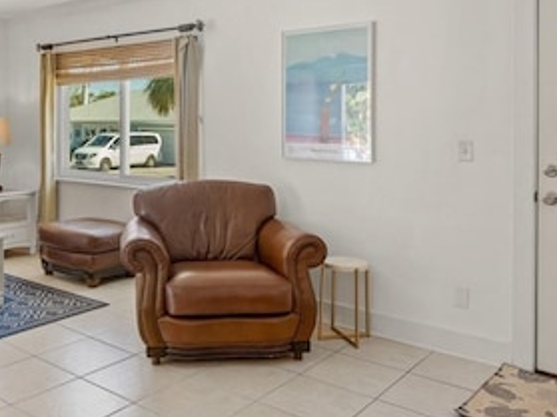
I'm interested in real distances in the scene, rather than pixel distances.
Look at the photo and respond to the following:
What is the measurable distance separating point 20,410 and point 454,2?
3.14m

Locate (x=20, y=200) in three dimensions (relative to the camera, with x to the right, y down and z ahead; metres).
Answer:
(-2.66, -0.07, 5.75)

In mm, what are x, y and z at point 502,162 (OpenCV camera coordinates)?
(1181, -276, 3467)

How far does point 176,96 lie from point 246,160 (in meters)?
0.79

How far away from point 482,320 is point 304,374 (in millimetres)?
1059

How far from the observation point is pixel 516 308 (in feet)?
11.5

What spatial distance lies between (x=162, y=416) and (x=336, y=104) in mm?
2175

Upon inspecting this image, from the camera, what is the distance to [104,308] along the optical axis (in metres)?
4.21

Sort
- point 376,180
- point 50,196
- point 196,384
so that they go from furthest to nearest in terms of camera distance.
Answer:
point 50,196 > point 376,180 > point 196,384

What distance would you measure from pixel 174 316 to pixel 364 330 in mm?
1310

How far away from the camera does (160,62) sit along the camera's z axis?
4.73 meters

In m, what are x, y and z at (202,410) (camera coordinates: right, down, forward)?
(-0.37, 0.92, 2.86)

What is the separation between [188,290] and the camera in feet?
10.7

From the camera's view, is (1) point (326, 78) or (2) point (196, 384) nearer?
(2) point (196, 384)

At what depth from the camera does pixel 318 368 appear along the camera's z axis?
3.43 meters

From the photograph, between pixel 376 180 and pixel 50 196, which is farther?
pixel 50 196

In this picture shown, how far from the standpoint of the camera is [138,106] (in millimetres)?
5238

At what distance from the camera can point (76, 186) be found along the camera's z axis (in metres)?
5.59

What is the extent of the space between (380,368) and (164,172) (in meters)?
2.53

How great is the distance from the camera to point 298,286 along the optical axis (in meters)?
3.40

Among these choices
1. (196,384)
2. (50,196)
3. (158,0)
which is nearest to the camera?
(196,384)

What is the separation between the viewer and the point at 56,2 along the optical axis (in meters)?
5.11

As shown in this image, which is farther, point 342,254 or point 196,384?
point 342,254
